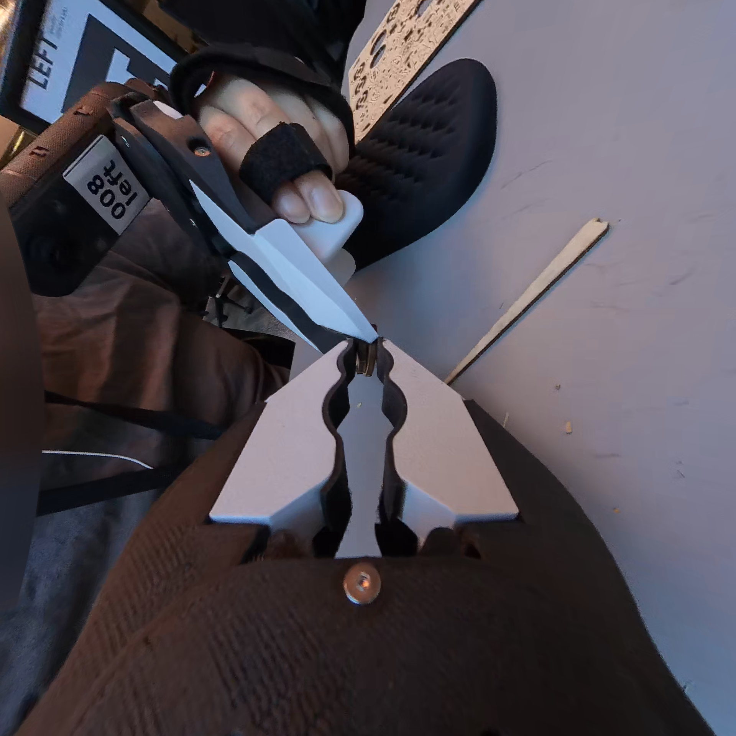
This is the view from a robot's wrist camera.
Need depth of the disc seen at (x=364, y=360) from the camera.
~5.6 in

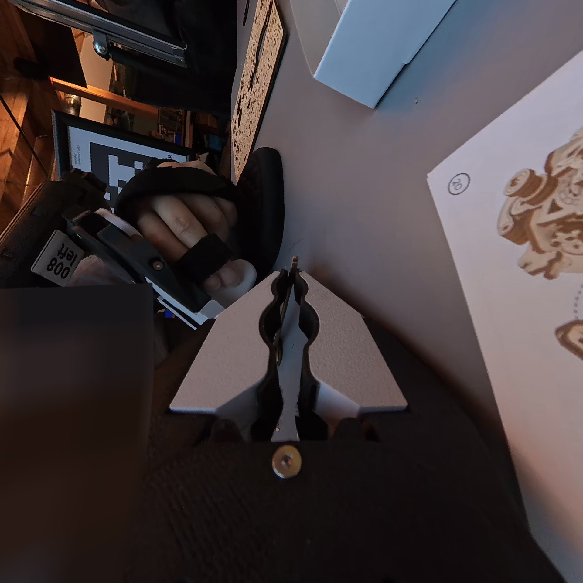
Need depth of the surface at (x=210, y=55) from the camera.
~23.3 in

